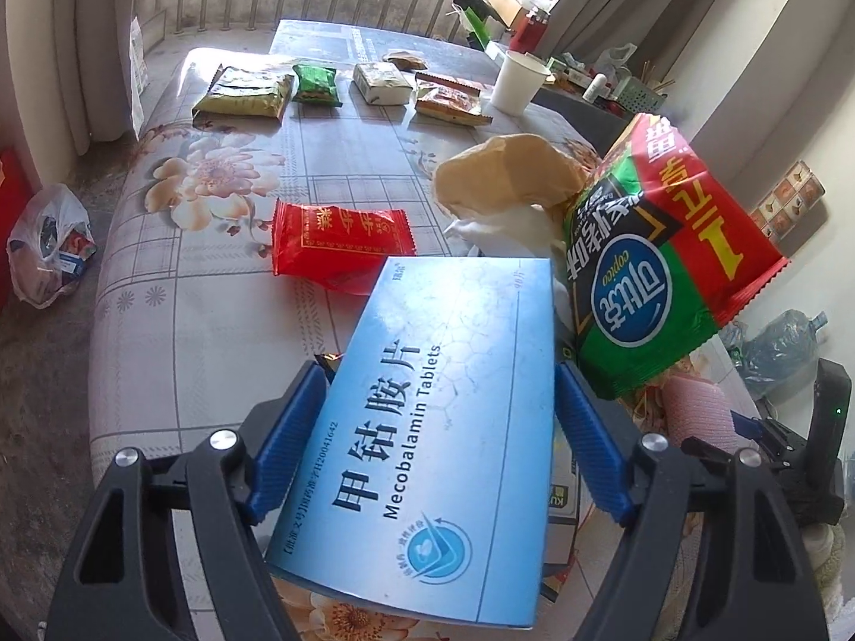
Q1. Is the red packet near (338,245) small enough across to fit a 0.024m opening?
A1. No.

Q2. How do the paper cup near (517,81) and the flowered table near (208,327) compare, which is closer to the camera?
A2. The flowered table.

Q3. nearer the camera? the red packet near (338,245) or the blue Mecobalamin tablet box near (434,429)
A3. The blue Mecobalamin tablet box.

